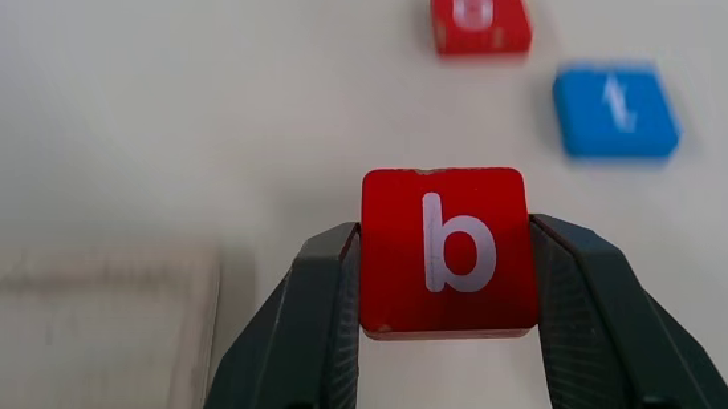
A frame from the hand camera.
Query: To push the blue block located at 614,113 aside, should the gripper travel along the right or left part of the frame?
A. left
B. right
Result: B
Query: Which way should a wrist camera swing, right or left, to re-center its view from the red block located at 446,255 to the blue block located at 614,113?
A. right
B. left
Result: A
Query: After rotating the image 180 degrees, would the blue block located at 614,113 be shown higher than the red block located at 446,255?
A. yes
B. no
Result: B
